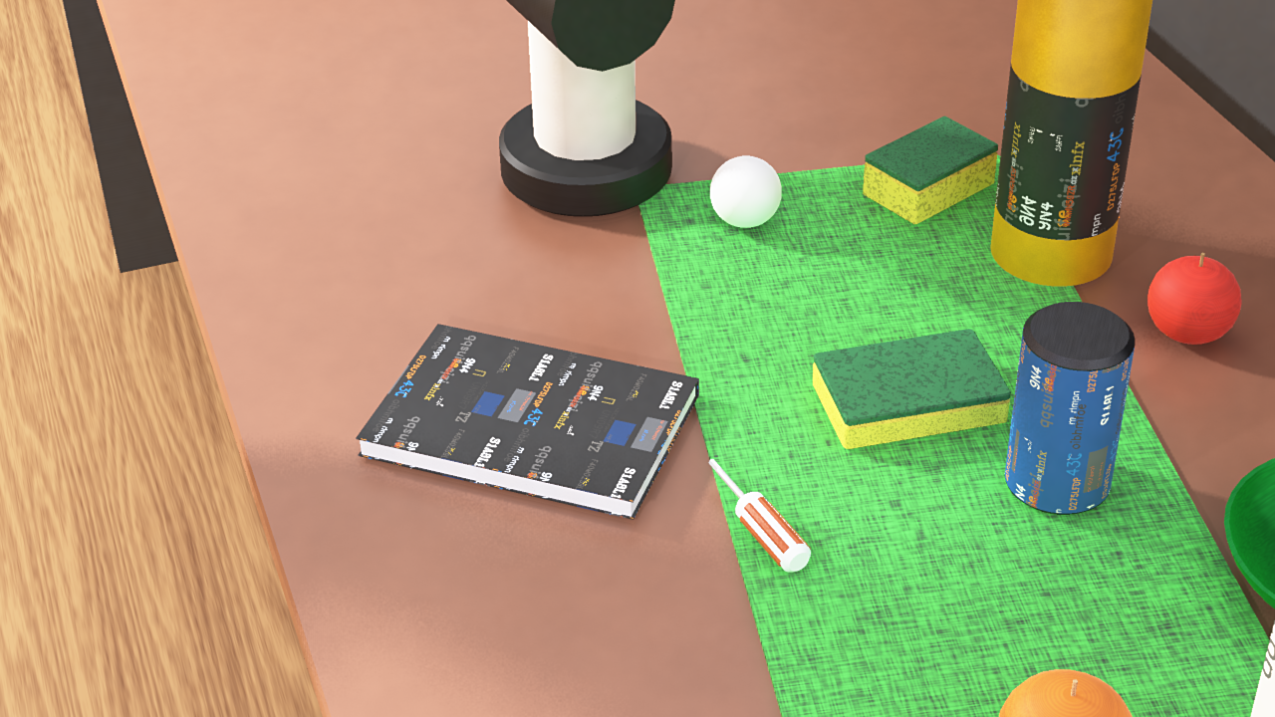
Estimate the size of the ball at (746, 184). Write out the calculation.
Actual size: about 5.2 cm
Endpoints: (746, 156), (746, 227)
Apparent size = 227 - 156 = 71 px
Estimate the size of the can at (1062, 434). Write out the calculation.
Actual size: about 13.3 cm
Endpoints: (1049, 513), (1084, 303)
Apparent size = sqrt((1084 - 1049)^2 + (513 - 303)^2) = 213 px
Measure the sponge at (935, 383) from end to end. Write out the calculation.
Actual size: about 11.7 cm
Endpoints: (822, 402), (998, 373)
Apparent size = sqrt((998 - 822)^2 + (402 - 373)^2) = 178 px
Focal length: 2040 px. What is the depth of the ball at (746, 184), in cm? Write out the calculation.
Depth = focal length * actual size / apparent size = 2040 * 5.2 / 71 = 149.4 cm
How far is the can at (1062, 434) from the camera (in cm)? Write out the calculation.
Depth = focal length * actual size / apparent size = 2040 * 13.3 / 213 = 127.4 cm
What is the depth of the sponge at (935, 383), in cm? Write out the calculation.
Depth = focal length * actual size / apparent size = 2040 * 11.7 / 178 = 134.1 cm
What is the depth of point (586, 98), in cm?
150.0
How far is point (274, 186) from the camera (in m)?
1.58
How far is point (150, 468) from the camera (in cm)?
245.0
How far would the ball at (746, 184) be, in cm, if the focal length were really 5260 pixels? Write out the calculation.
Depth = focal length * actual size / apparent size = 5260 * 5.2 / 71 = 385.2 cm
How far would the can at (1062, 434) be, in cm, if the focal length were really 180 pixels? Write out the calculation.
Depth = focal length * actual size / apparent size = 180 * 13.3 / 213 = 11.2 cm
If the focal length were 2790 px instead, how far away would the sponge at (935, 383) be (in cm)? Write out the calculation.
Depth = focal length * actual size / apparent size = 2790 * 11.7 / 178 = 183.4 cm
